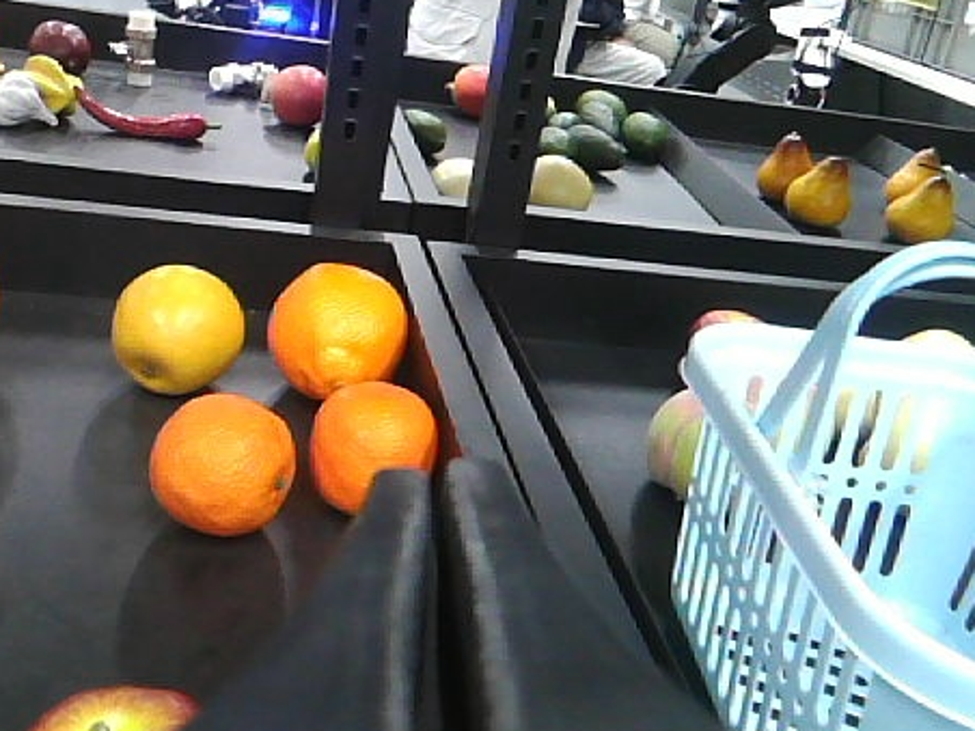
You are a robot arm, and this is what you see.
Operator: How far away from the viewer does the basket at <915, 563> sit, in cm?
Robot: 59.6 cm
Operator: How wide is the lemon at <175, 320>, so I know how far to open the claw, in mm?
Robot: 81 mm
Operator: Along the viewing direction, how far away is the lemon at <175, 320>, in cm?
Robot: 66.9 cm
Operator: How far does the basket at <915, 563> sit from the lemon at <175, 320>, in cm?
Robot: 45.4 cm
